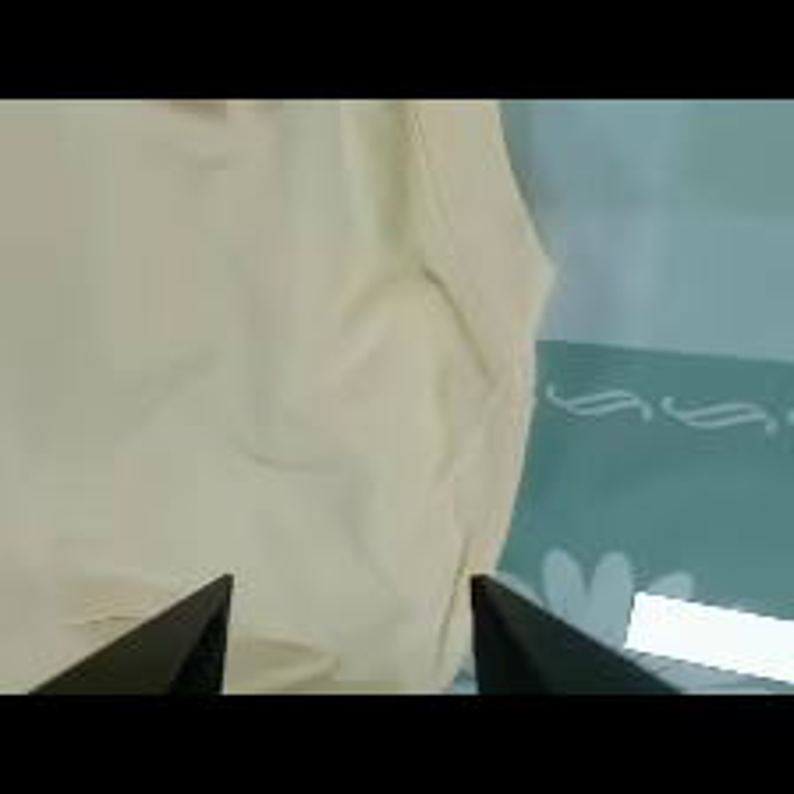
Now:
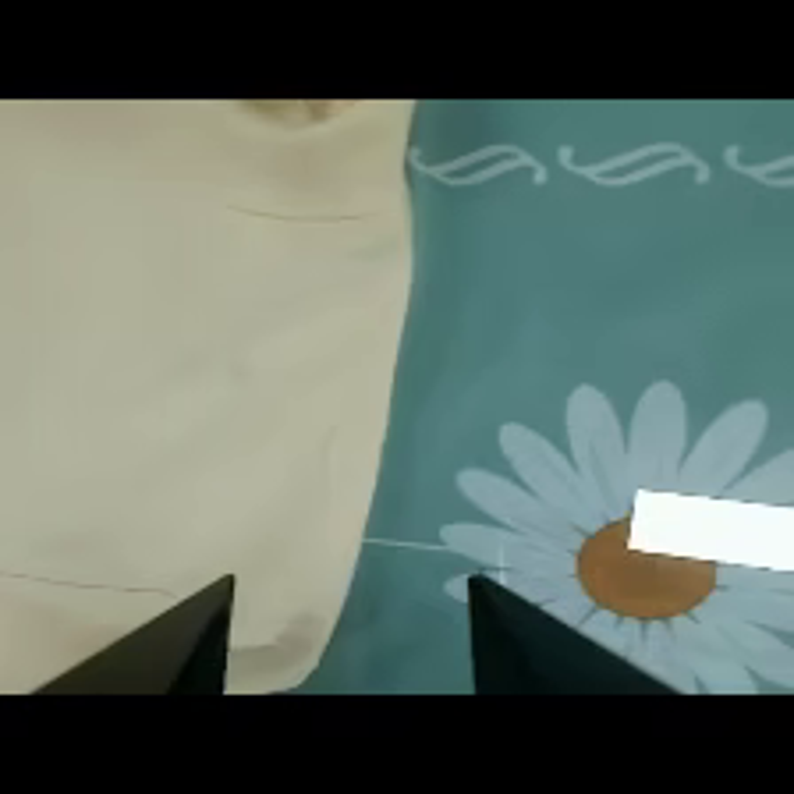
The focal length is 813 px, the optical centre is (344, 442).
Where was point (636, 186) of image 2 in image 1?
[596, 415]
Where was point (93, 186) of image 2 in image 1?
[199, 371]
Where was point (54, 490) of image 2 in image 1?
[133, 588]
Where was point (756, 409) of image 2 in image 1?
[683, 579]
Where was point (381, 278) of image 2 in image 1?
[407, 457]
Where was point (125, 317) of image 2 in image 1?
[209, 464]
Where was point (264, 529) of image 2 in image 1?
[299, 634]
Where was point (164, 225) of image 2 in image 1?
[248, 403]
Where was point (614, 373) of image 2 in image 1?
[578, 543]
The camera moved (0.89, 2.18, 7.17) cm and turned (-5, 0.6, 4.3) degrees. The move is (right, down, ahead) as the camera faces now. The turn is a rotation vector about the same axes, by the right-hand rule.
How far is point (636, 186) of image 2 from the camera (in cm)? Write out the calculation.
Match in image 1: (596, 415)
Lens distortion: small
Without the rotation = (596, 415) rotated by (5, -0.6, -4.3) degrees = (583, 325)
Shift in y = 325 - 186 = 139 px
Pixels from centre = 325 - 442 = -117 px
Depth = (focal length * move down - pixels from centre * move ahead) / shift = (813 * 2.18 - (-117) * 7.17) / 139 = (1772.34 - (-838.89)) / 139 = 2611.23 / 139 = 18.8 cm
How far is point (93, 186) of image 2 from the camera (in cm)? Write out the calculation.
Match in image 1: (199, 371)
Lens distortion: small
Without the rotation = (199, 371) rotated by (5, -0.6, -4.3) degrees = (181, 310)
Shift in y = 310 - 186 = 124 px
Pixels from centre = 310 - 442 = -132 px
Depth = (focal length * move down - pixels from centre * move ahead) / shift = (813 * 2.18 - (-132) * 7.17) / 124 = (1772.34 - (-946.44)) / 124 = 2718.78 / 124 = 21.9 cm
